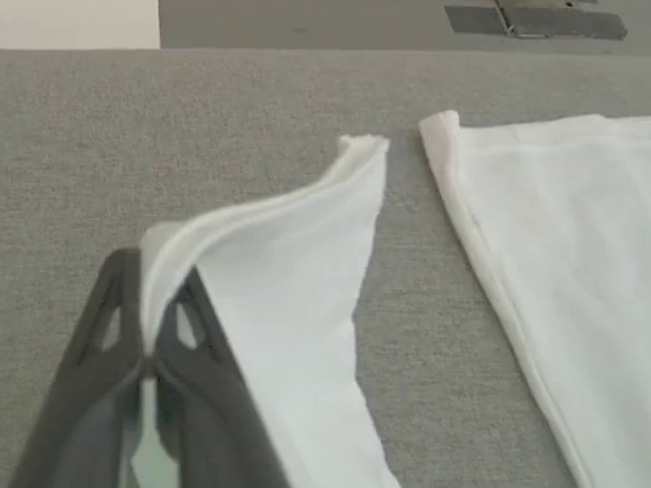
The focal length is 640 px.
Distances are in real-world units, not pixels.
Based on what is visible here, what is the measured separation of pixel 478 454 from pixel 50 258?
0.533ft

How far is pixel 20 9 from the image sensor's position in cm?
55.0

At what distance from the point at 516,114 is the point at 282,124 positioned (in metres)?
0.11

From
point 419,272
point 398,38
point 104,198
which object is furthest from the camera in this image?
point 398,38

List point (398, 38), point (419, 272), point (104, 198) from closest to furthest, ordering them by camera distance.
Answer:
point (104, 198)
point (419, 272)
point (398, 38)

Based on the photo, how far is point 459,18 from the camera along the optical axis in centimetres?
93.1

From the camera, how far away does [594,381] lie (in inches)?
10.45

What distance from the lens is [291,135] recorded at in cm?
28.6

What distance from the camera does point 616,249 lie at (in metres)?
0.30

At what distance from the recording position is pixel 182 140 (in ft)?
0.88

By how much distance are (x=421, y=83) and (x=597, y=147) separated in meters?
0.08

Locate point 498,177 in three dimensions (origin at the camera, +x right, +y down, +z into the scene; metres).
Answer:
(0.070, -0.029, 0.303)

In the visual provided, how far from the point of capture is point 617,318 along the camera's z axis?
0.28 meters

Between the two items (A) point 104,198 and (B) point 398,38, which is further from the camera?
(B) point 398,38

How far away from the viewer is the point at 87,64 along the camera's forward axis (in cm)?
28.3

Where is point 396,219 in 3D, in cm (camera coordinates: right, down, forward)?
(2.6, -1.0, 27.6)

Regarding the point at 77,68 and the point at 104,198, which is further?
the point at 77,68

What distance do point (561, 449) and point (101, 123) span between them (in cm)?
20.9

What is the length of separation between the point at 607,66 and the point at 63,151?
278 millimetres

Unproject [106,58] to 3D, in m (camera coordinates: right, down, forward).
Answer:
(-0.102, -0.090, 0.290)

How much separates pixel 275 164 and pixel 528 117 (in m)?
0.13

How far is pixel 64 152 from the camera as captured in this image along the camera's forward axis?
249 millimetres
